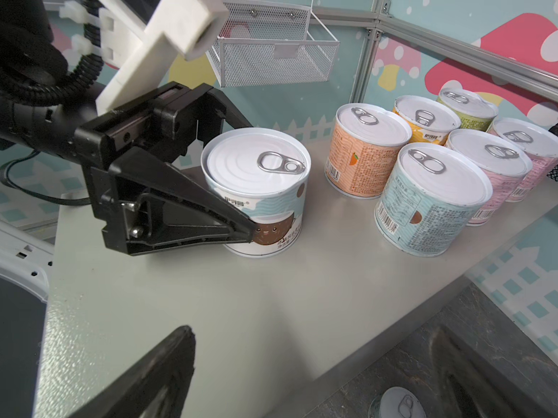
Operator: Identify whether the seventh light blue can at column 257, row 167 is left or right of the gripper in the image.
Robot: left
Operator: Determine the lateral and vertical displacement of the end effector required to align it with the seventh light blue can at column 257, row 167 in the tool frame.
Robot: left: 3.5 cm / up: 3.5 cm
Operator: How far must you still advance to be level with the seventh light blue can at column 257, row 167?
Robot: roughly 9.7 cm
